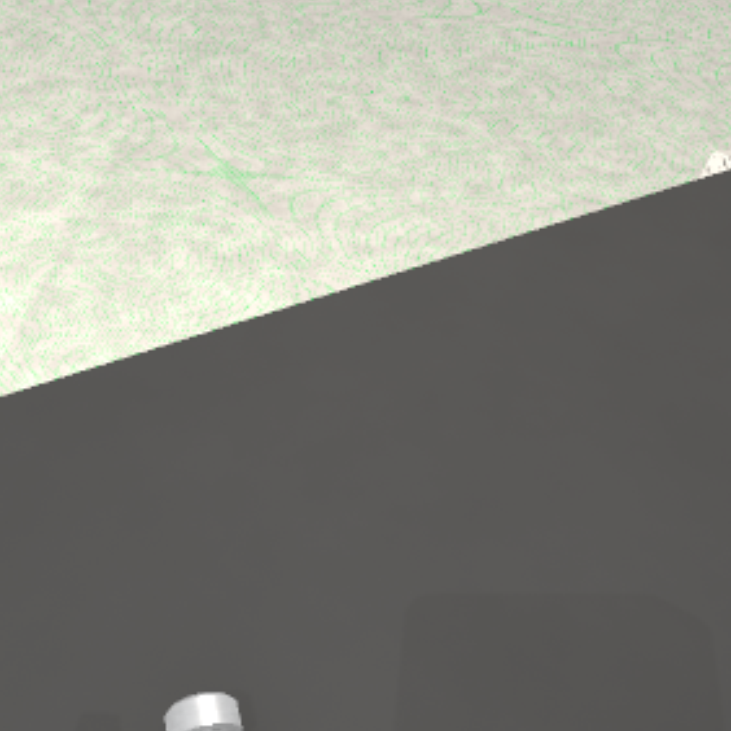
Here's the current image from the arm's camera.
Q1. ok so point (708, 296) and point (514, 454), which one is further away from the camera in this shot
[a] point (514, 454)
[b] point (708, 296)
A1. [b]

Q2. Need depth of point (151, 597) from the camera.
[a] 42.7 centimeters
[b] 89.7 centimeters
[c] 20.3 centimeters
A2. [c]

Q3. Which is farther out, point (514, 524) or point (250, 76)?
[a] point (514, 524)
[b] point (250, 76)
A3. [b]

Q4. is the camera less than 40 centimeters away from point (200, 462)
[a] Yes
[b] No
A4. [a]

